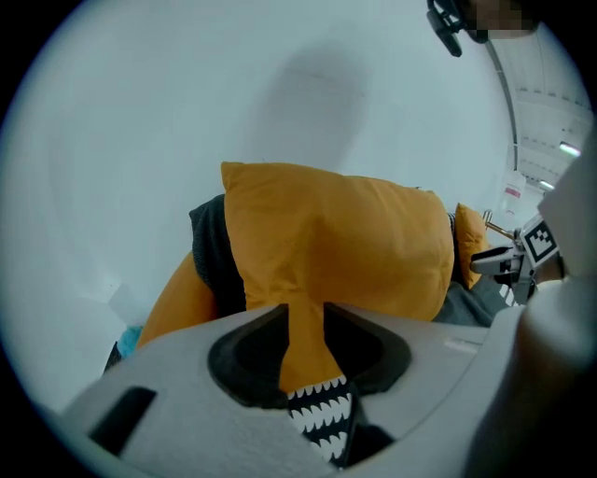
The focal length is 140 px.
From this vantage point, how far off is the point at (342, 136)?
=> ~27.5 centimetres
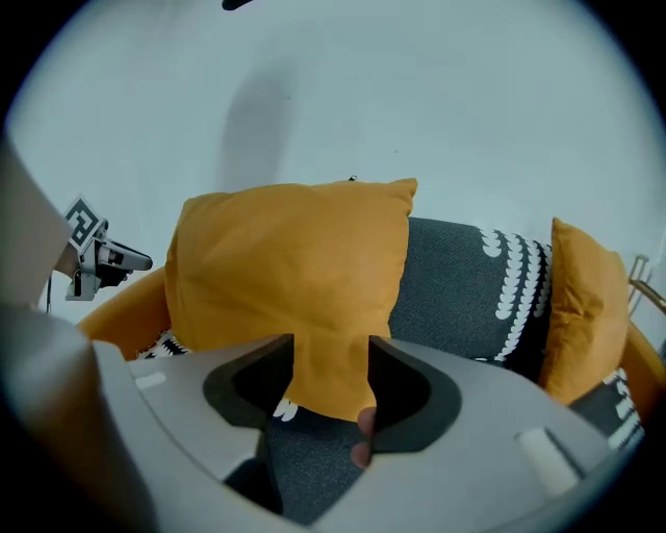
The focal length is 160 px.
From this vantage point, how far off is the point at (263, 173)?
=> ~33.5 centimetres
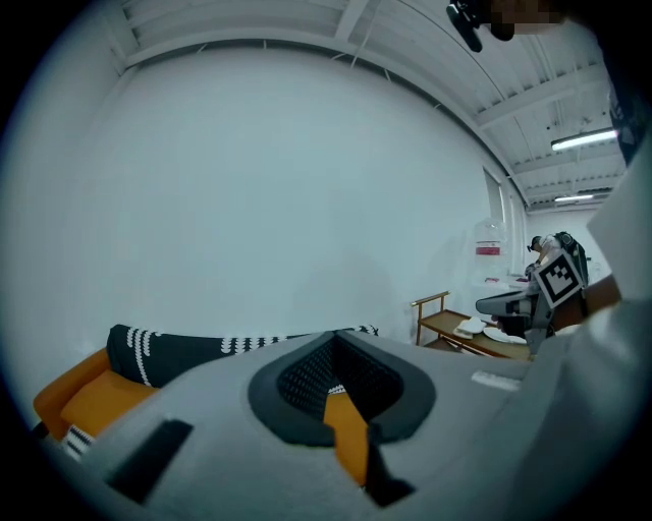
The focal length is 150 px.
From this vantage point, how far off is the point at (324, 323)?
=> ~73.9 centimetres
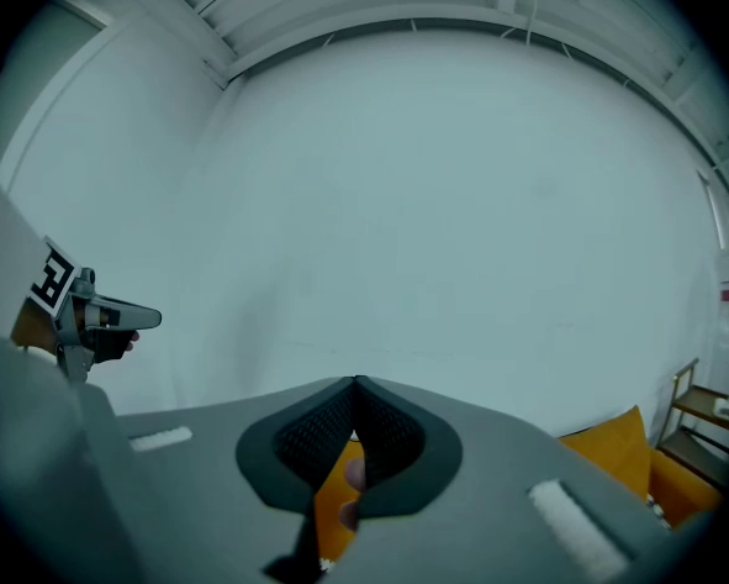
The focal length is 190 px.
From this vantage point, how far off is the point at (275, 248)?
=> ~57.7 centimetres
